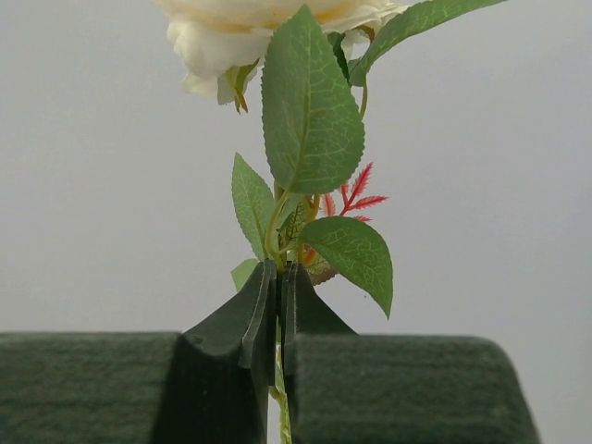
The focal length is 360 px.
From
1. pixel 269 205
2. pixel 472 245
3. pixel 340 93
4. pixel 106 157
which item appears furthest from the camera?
pixel 472 245

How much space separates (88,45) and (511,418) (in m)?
0.50

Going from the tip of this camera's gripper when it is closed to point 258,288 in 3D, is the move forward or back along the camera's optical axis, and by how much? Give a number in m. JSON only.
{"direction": "back", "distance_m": 0.037}

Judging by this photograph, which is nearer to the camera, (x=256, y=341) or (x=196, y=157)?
(x=256, y=341)

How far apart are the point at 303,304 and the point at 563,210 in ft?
1.74

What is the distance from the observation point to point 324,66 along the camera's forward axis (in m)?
0.10

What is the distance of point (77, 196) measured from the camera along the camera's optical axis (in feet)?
1.41

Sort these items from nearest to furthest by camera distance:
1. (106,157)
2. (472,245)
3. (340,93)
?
(340,93)
(106,157)
(472,245)

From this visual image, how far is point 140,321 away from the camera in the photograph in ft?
1.46

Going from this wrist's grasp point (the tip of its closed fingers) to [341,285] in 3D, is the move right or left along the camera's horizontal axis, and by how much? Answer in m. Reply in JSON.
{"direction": "right", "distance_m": 0.063}

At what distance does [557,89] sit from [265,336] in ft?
1.73

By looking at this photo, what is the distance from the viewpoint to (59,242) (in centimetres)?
43.2

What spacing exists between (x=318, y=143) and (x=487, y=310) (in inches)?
18.92

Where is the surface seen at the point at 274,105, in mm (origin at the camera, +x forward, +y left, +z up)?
(108, 7, 36)

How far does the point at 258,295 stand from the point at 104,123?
40.3 centimetres

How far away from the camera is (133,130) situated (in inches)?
16.57

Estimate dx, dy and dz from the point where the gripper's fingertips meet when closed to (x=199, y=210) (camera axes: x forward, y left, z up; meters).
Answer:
(0.299, 0.117, 0.039)

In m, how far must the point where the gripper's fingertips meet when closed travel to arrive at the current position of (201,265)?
0.33

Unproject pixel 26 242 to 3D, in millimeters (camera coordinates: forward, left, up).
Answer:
(430, 327, -20)

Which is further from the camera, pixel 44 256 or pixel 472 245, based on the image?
pixel 472 245

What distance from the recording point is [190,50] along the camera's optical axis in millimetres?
121

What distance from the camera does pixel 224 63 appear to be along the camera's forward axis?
124 millimetres

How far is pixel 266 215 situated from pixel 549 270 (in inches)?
19.96

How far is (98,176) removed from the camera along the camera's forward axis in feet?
1.40

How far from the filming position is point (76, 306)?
434 mm

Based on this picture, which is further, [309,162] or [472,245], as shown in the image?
[472,245]

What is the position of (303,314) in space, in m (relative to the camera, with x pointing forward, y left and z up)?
(0.090, -0.001, -0.022)
